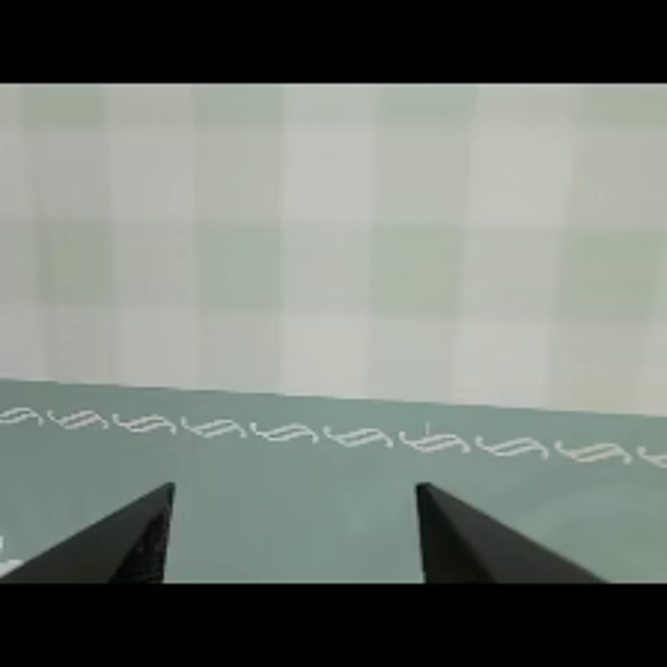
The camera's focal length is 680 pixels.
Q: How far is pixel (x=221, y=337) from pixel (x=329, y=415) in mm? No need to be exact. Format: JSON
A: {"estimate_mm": 63}
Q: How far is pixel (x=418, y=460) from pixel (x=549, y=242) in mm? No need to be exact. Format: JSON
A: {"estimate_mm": 114}
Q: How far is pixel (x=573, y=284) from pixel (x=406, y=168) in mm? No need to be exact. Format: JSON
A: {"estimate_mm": 87}
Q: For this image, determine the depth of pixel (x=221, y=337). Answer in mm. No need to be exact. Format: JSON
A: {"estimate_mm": 323}
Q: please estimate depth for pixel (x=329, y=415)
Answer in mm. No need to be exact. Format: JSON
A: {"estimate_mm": 325}
